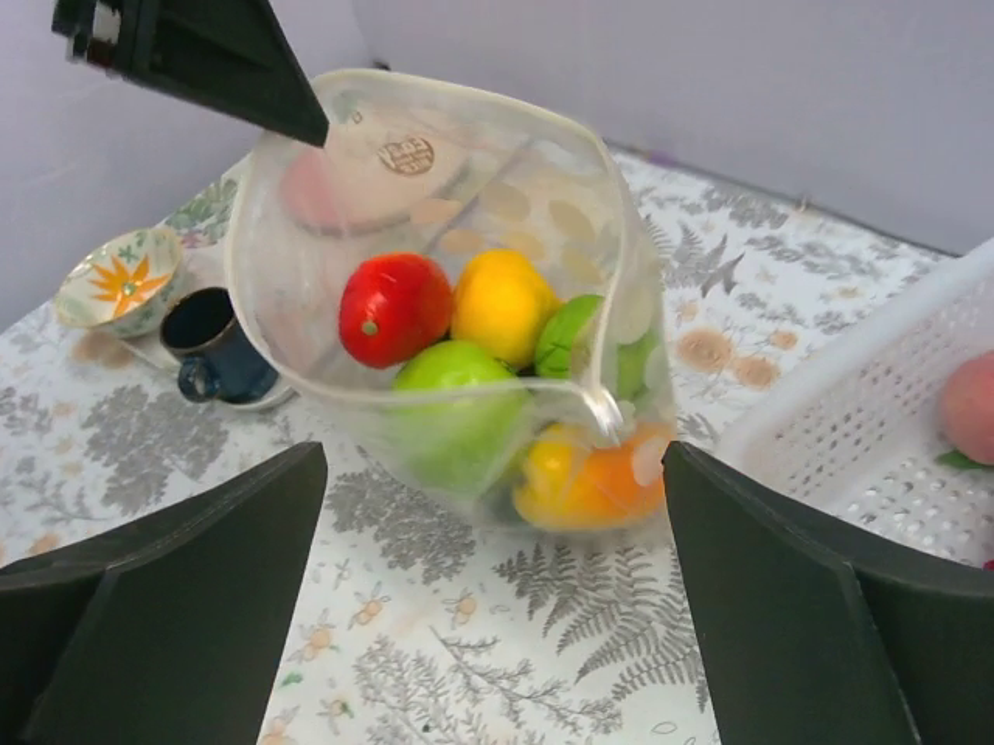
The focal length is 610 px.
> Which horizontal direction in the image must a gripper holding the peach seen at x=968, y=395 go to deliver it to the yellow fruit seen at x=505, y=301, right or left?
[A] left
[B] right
A
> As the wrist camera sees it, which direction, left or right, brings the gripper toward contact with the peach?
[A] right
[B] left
A
